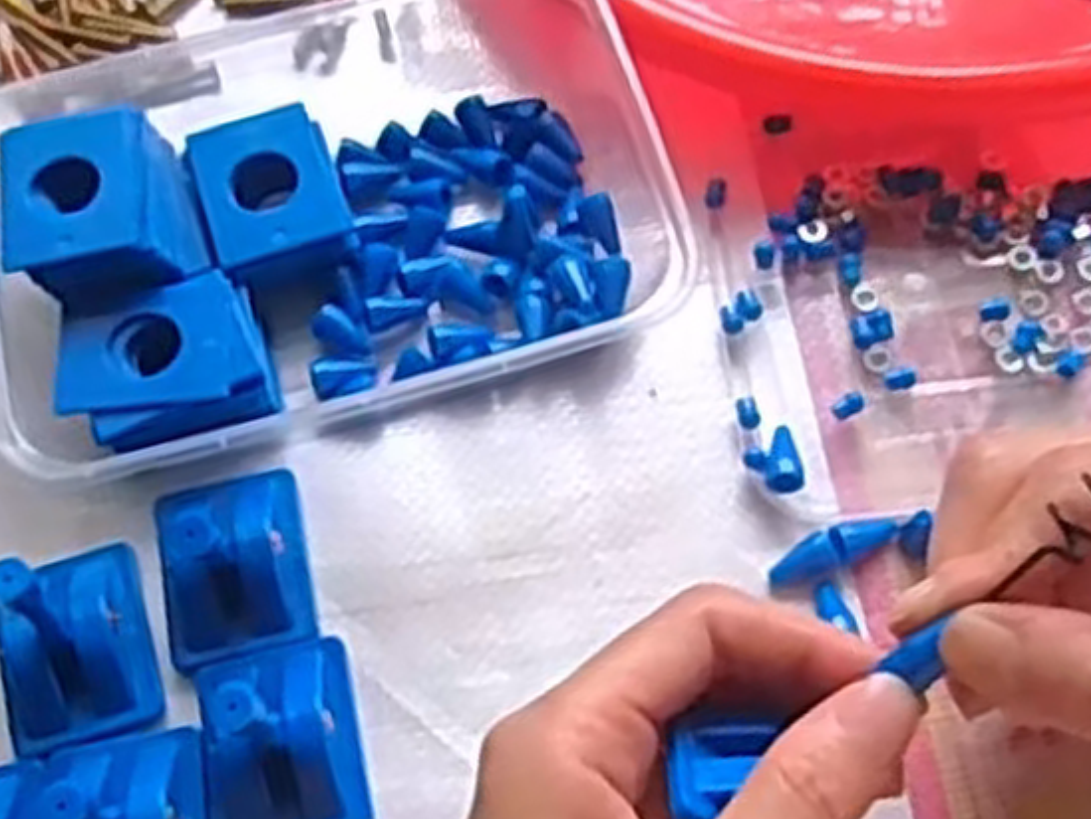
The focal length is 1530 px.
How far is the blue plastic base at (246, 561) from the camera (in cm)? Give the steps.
Edges: (219, 483), (248, 652)
Actual span ≈ 4.0 cm
Apparent span = sqrt((248 - 219)^2 + (652 - 483)^2) = 171 px
Distance from the camera = focal length * actual span / apparent span = 1530 * 4.0 / 171 = 35.8 cm
